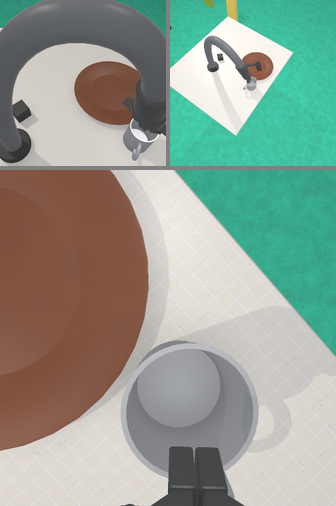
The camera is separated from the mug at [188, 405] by 22.9 centimeters.
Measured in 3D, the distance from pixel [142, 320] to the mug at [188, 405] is 8.0 centimeters.
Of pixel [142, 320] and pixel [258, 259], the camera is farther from pixel [258, 259].
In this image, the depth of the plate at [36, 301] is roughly 22.4 centimeters.
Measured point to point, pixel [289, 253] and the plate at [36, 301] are 109.4 centimeters apart.
